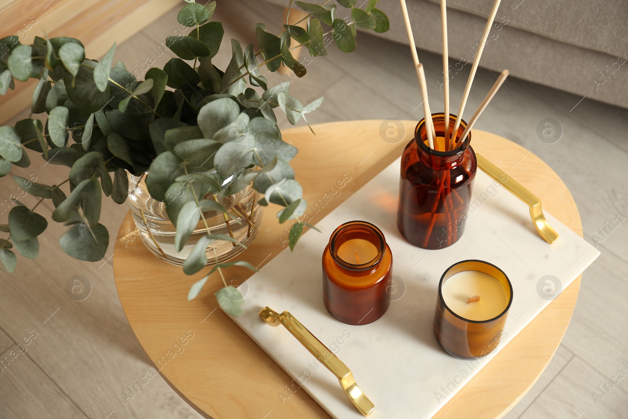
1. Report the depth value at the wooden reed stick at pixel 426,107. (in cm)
approx. 83.1 centimeters
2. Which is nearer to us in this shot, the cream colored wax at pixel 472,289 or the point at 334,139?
the cream colored wax at pixel 472,289
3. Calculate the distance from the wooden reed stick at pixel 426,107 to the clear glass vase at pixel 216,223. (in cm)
approx. 28.2 centimeters
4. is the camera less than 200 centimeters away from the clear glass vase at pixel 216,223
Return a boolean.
true
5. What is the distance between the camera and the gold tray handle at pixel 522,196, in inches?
approx. 39.7 inches
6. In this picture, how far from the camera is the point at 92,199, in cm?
approx. 77.1 centimeters
